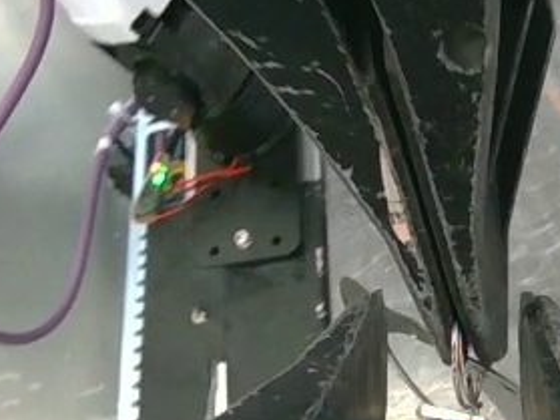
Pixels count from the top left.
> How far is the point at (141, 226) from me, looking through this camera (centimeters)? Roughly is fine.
59
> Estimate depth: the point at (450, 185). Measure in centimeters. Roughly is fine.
15
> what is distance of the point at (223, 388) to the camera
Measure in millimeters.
515
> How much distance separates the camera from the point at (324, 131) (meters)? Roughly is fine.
0.15
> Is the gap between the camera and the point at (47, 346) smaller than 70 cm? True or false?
True
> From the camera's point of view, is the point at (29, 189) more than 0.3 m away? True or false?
True
